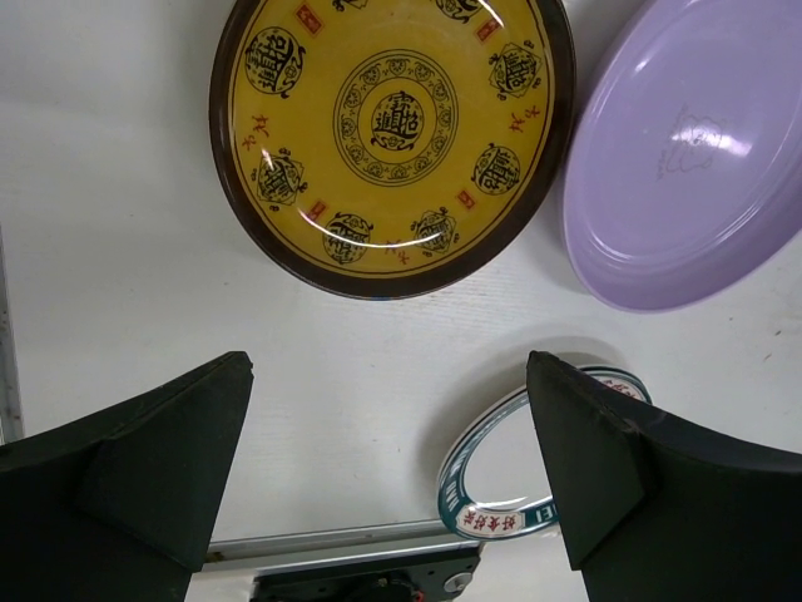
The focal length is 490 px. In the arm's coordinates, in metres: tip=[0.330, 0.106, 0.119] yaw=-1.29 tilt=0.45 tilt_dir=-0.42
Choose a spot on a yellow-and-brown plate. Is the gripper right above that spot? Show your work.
Yellow-and-brown plate: at (391, 132)
Going straight down, the gripper lands at: (336, 251)
Offset right in the picture ≈ 0.028 m
Offset up in the picture ≈ 0.047 m
Picture right, in the arm's axes = (cos(yaw), sin(yaw)) = (cos(-1.29), sin(-1.29)) = (0.277, -0.961)
Picture up, in the arm's axes = (-sin(yaw), cos(yaw)) = (0.961, 0.277)
Move = offset right * picture right + offset up * picture up = 0.028 * (0.277, -0.961) + 0.047 * (0.961, 0.277) = (0.053, -0.014) m
Goal = tip + move = (0.330, 0.106) + (0.053, -0.014) = (0.383, 0.092) m
Distance to move = sqrt(0.053^2 + (-0.014)^2) = 0.055 m
Lined up (within 0.02 m)? 0.055 >= 0.02, so no
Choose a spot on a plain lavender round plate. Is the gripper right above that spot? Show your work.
Plain lavender round plate: at (683, 187)
Going straight down, the gripper lands at: (336, 251)
Offset right in the picture ≈ 0.209 m
Offset up in the picture ≈ 0.001 m
Picture right, in the arm's axes = (cos(yaw), sin(yaw)) = (cos(-1.29), sin(-1.29)) = (0.277, -0.961)
Picture up, in the arm's axes = (-sin(yaw), cos(yaw)) = (0.961, 0.277)
Move = offset right * picture right + offset up * picture up = 0.209 * (0.277, -0.961) + 0.001 * (0.961, 0.277) = (0.059, -0.201) m
Goal = tip + move = (0.330, 0.106) + (0.059, -0.201) = (0.389, -0.095) m
Distance to move = sqrt(0.059^2 + (-0.201)^2) = 0.209 m
Lined up (within 0.02 m)? 0.209 >= 0.02, so no
